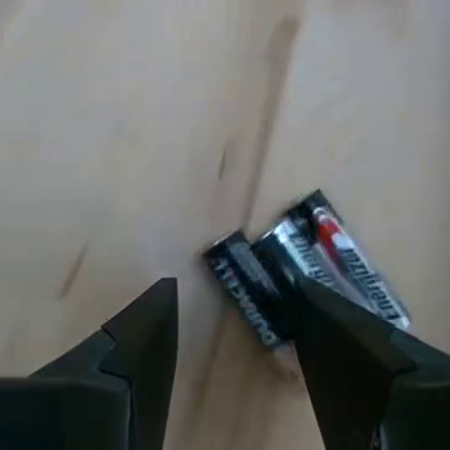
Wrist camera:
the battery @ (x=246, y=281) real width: 1.2 cm
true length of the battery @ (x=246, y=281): 3.1 cm
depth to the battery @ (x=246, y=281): 11.1 cm
